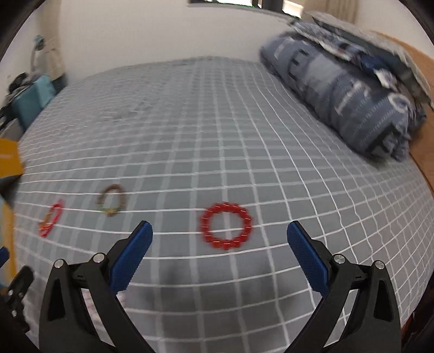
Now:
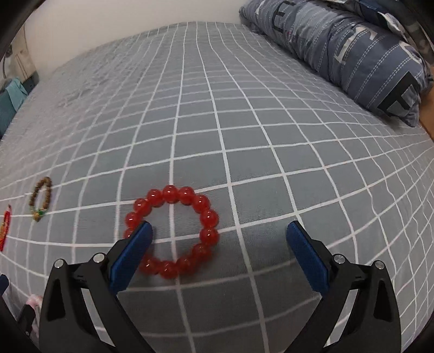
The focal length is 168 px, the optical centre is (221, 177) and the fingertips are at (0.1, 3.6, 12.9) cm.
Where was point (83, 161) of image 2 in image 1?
[153, 178]
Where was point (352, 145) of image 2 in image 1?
[333, 183]
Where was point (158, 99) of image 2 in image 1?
[204, 139]
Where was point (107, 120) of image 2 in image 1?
[165, 149]
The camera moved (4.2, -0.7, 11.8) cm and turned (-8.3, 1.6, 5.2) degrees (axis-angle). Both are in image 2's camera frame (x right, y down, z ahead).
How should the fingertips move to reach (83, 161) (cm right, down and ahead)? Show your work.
In image 1: (153, 178)
Lens distortion: too large to triangulate
Depth by eye ≈ 15.1 cm
Right of the camera ≈ -16.8 cm
Down from the camera ≈ -1.9 cm
From the fingertips = (right, down, depth) - fingertips = (-16.8, -1.9, 15.1) - (0.1, 3.6, 12.9) = (-16.9, -5.5, 2.2) cm
Would closing now pinch that exact spot? no
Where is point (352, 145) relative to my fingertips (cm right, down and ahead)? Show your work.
In image 1: (333, 183)
Lens distortion: too large to triangulate
Depth by eye ≈ 16.9 cm
Right of the camera ≈ 17.3 cm
Down from the camera ≈ -4.1 cm
From the fingertips = (right, down, depth) - fingertips = (17.3, -4.1, 16.9) - (0.1, 3.6, 12.9) = (17.2, -7.7, 4.0) cm
Would closing now pinch that exact spot? no
